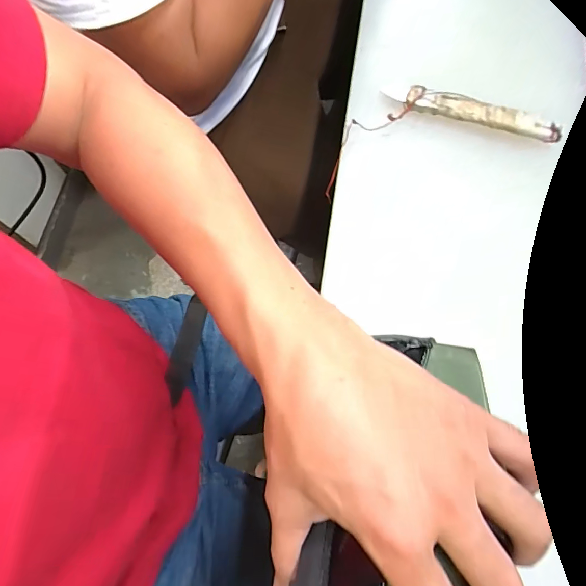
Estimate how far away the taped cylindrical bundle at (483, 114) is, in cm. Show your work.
Endpoints: (406, 95), (562, 132)
True span: about 15.4 cm
Apparent span = sqrt((562 - 406)^2 + (132 - 95)^2) = 160 px
Focal length: about 410 px
Depth = focal length * true span / apparent span = 410 * 15.4 / 160 = 39.5 cm
